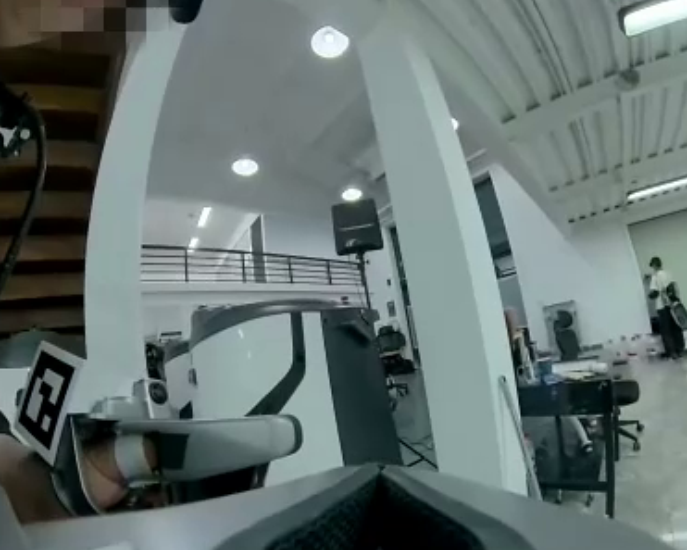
farthest of the mop handle at (517,439) and point (332,293) = point (332,293)
point (295,204) or point (276,347) farther away = point (295,204)
point (478,173)–the mop handle at (517,439) distance (feet) = 23
